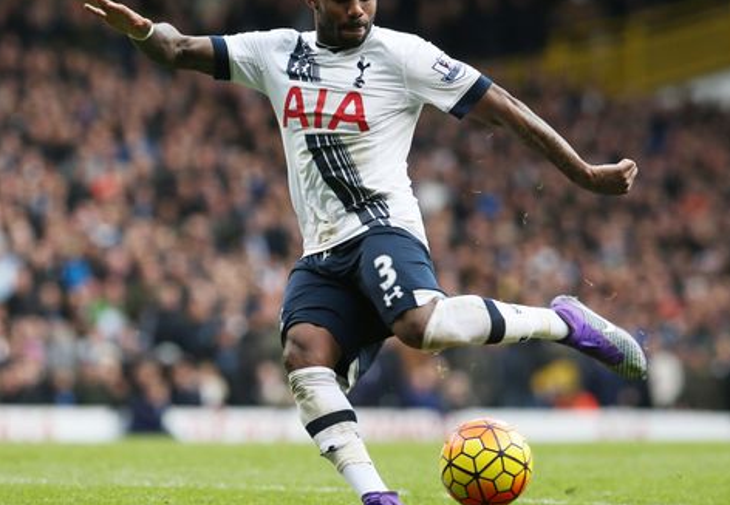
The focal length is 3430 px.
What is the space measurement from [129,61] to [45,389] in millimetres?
12973

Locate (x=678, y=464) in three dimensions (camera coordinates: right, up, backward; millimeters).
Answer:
(2575, -1742, -28188)

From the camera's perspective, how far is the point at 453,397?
146 feet

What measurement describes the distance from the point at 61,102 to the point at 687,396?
9656 millimetres

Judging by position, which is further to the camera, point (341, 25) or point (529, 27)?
point (529, 27)

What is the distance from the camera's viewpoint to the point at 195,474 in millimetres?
23687

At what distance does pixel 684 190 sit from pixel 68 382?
21.6 meters

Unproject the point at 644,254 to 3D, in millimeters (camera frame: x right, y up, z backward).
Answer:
(4400, -24, -54020)

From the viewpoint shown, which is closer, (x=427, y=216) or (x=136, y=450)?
(x=136, y=450)

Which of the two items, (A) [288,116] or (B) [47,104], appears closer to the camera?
(A) [288,116]

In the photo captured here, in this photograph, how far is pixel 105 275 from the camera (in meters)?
42.5

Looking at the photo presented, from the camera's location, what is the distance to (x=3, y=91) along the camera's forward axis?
4497cm

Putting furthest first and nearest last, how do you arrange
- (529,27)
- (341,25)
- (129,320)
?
1. (529,27)
2. (129,320)
3. (341,25)

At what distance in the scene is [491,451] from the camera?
15958 millimetres

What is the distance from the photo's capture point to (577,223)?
178 feet

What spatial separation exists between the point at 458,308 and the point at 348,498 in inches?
199

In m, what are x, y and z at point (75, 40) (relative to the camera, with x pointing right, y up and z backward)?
(-4.26, 3.11, -50.26)

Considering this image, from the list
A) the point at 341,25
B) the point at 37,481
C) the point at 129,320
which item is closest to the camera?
the point at 341,25

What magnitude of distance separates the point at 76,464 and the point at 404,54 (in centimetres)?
1067

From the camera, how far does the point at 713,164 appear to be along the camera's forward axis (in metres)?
60.5

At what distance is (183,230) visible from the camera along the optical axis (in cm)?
4524

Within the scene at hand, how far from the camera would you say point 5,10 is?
160ft

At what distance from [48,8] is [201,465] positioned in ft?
79.9
